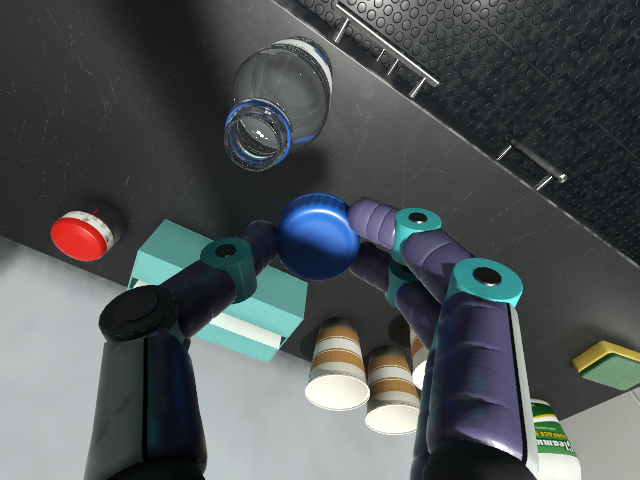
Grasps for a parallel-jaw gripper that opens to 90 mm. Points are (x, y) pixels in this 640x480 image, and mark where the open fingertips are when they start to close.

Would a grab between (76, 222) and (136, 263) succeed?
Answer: No

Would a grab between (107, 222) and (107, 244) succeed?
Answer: No

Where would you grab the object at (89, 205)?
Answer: [[60, 205], [119, 251]]

